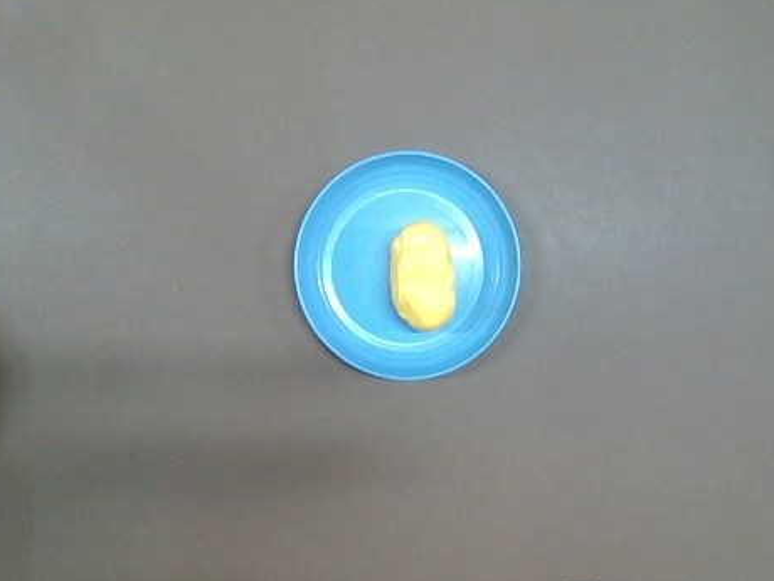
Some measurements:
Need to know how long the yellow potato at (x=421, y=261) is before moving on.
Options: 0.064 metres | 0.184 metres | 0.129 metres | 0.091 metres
0.091 metres
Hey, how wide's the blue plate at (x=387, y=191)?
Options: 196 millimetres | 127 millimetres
196 millimetres
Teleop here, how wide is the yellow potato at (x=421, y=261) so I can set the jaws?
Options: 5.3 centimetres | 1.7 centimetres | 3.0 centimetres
5.3 centimetres
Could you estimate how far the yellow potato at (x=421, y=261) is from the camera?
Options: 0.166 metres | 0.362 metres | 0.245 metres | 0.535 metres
0.535 metres
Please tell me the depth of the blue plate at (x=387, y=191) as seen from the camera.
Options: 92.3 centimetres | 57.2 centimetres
57.2 centimetres
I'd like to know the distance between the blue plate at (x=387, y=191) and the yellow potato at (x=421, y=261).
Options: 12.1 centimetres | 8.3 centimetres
8.3 centimetres
